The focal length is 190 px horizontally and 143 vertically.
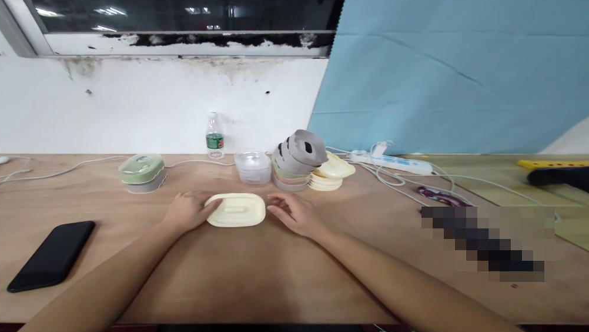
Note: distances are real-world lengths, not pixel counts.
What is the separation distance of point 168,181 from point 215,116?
0.316 meters

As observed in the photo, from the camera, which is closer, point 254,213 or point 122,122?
point 254,213

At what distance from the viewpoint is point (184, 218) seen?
32.4 cm

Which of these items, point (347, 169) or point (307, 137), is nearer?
point (307, 137)

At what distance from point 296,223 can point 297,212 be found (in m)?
0.029

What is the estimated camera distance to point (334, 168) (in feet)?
1.878

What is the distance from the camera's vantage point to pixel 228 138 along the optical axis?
655mm

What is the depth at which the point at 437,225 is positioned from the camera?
0.560m

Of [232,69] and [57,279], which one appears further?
[232,69]

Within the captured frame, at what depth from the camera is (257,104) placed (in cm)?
61.0

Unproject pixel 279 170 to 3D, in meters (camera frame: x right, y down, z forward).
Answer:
(-0.040, 0.015, 0.500)

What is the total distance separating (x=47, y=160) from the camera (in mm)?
446

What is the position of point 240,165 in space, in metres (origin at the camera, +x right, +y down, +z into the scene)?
(-0.157, 0.000, 0.534)

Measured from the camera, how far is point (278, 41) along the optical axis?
20.92 inches

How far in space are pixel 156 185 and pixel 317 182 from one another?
1.510 ft

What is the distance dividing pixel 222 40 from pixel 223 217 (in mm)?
625

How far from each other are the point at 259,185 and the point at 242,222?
18.8 centimetres

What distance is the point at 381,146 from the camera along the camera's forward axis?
0.801m

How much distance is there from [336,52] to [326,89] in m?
0.122

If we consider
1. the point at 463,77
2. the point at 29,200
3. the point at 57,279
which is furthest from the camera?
the point at 463,77

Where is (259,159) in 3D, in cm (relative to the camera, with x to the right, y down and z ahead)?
(-10.3, -2.4, 56.0)

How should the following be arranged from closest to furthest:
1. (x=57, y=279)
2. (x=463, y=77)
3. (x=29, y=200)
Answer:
(x=57, y=279) < (x=29, y=200) < (x=463, y=77)

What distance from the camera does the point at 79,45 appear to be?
355mm
